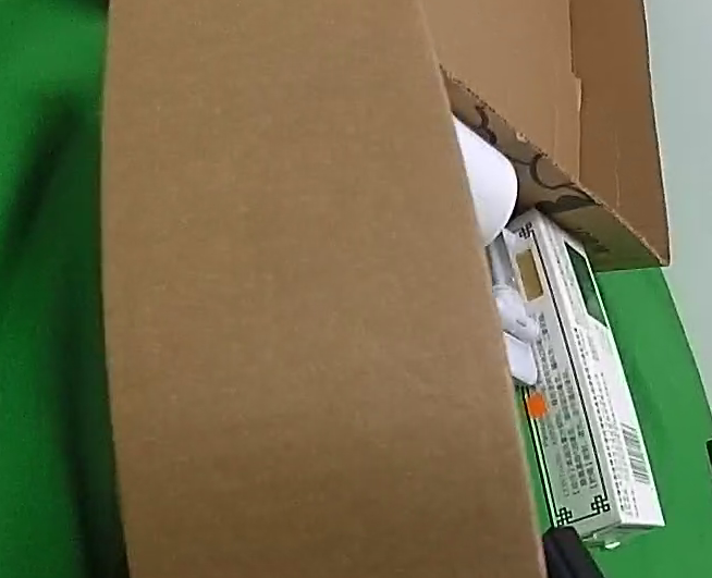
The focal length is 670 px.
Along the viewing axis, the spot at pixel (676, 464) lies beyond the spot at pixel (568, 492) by 21cm.
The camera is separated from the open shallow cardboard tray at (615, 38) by 52cm.
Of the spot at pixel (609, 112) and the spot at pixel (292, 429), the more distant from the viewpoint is the spot at pixel (609, 112).
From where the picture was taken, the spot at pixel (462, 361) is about 10cm away.
